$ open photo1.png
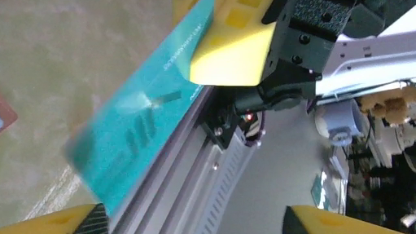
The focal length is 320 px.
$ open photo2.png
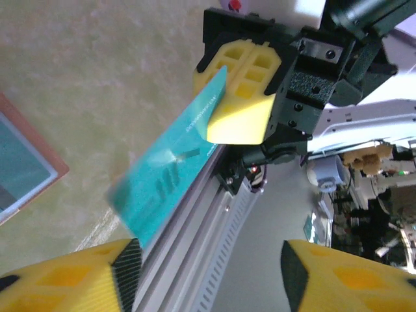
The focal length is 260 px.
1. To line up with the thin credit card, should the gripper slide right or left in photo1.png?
Left.
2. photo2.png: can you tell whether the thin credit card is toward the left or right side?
Left.
